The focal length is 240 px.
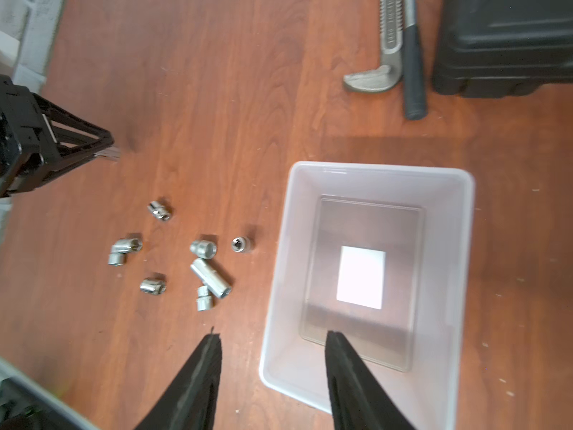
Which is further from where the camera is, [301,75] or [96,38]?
[96,38]

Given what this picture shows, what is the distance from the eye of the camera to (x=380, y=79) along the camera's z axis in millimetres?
231

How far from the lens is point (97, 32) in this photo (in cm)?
44.0

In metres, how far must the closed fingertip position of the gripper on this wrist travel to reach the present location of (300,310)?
0.13

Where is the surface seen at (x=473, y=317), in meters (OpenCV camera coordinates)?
(0.142, 0.073, 0.192)

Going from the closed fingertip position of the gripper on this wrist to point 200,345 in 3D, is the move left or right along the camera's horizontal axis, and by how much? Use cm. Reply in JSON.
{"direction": "left", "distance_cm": 2.7}

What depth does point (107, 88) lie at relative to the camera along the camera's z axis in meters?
0.40

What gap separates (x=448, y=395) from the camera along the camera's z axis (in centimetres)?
13.4

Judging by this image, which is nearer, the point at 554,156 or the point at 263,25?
the point at 554,156

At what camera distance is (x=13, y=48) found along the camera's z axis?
476 millimetres

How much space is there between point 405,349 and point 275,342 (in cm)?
10.8

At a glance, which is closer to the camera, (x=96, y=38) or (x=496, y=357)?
(x=496, y=357)

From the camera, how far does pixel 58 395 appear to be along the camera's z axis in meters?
0.32

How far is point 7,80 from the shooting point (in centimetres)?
20.0

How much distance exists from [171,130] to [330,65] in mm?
224

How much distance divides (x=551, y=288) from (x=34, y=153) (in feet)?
1.42

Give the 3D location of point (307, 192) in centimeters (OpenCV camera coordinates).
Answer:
(1.6, -1.7, 19.7)

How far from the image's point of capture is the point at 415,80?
21.9 cm

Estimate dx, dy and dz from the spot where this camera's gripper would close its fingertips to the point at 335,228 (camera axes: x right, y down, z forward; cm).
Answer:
(4.9, -3.7, 13.5)

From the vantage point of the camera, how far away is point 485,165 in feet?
0.67

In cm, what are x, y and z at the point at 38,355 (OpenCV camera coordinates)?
(-36.9, 19.5, 34.3)

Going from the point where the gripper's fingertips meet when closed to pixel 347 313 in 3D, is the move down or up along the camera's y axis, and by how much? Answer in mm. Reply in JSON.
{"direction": "down", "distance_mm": 31}

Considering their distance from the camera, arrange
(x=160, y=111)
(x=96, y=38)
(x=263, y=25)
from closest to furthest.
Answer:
(x=263, y=25), (x=160, y=111), (x=96, y=38)

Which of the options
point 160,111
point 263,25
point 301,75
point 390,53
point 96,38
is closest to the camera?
point 390,53

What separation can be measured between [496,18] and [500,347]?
21.0 cm

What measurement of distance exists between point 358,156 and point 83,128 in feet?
1.02

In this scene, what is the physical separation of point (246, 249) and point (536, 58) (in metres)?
0.25
